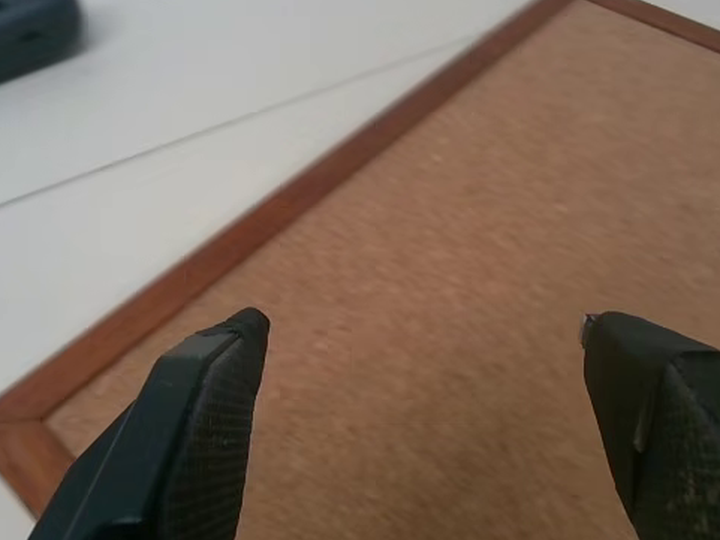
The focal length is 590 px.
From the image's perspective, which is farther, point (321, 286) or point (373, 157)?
point (373, 157)

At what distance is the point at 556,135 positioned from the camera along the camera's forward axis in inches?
10.22

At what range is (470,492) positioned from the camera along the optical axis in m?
0.168

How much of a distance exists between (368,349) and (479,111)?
0.431ft

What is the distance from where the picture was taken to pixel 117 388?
184 millimetres

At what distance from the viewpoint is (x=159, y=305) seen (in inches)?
7.95

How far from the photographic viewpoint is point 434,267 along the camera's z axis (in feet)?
0.713

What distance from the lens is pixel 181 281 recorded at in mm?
208

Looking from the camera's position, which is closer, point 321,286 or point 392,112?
point 321,286

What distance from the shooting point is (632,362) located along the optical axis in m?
0.080

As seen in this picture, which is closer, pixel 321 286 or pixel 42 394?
pixel 42 394

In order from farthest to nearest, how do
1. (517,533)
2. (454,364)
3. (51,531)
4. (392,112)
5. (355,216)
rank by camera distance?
(392,112)
(355,216)
(454,364)
(517,533)
(51,531)

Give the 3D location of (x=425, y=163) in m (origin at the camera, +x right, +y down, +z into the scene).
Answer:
(0.028, -0.044, 0.247)

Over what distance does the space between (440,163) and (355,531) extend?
15.0 cm

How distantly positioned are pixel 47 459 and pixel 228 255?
0.088m

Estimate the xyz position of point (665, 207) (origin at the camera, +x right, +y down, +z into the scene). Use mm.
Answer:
(125, -26, 236)

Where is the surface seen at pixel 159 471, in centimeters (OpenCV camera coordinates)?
(-2.1, 2.1, 6.1)

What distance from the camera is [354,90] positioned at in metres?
0.283

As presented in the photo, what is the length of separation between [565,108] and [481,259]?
0.100 metres

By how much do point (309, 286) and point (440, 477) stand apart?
80 mm

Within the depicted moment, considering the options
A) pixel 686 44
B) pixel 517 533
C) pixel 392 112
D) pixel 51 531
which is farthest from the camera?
pixel 686 44

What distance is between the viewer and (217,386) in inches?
2.97

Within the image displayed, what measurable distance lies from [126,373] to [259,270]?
5.6cm
